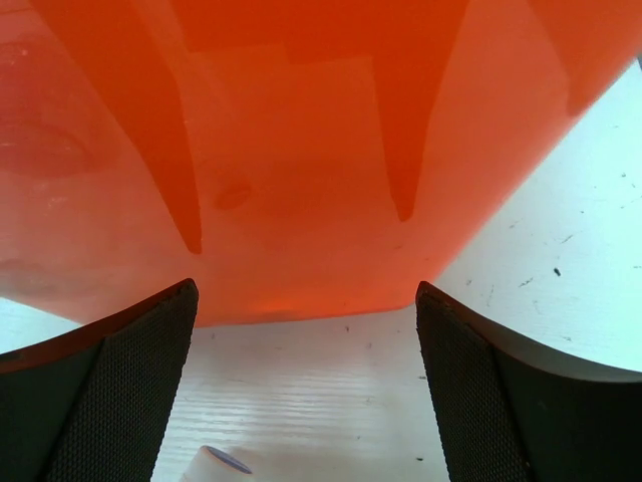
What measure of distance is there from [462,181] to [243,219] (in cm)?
6.5

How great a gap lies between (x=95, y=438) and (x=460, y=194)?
4.43 inches

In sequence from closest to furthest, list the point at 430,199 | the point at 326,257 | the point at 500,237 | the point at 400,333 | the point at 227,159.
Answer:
the point at 227,159, the point at 430,199, the point at 326,257, the point at 400,333, the point at 500,237

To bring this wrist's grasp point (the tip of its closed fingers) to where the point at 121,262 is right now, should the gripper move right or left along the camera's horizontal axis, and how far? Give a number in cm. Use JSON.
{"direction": "left", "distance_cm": 6.6}

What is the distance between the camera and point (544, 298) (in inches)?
9.57

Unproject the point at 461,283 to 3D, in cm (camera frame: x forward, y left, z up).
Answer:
(24.8, -8.9, -2.3)

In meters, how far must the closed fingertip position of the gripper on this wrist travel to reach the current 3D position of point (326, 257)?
0.01

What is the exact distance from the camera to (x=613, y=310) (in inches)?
9.40

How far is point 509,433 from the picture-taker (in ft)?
0.24

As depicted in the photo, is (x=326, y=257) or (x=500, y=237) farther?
(x=500, y=237)

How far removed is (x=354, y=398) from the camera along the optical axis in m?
0.22

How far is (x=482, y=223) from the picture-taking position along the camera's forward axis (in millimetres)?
142

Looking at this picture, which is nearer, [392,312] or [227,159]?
[227,159]

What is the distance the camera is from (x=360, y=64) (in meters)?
0.07

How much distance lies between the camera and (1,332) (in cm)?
24.1

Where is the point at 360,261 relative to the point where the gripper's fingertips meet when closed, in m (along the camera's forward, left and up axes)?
(0.009, -0.022, 0.011)

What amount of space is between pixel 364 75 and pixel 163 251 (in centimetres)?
9.5

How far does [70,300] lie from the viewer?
17.8 centimetres

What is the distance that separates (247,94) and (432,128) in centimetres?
4.1

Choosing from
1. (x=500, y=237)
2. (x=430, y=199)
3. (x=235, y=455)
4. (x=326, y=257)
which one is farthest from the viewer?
(x=500, y=237)

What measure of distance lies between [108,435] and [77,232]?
0.06m

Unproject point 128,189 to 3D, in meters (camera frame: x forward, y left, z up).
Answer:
(0.100, 0.049, 0.015)

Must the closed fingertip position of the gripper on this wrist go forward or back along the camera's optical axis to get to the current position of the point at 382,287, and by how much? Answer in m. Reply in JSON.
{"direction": "forward", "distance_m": 0.044}

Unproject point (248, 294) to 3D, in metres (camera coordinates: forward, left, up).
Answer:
(0.186, 0.035, -0.023)

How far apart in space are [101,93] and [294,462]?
198 mm

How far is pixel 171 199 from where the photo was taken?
10.5 cm
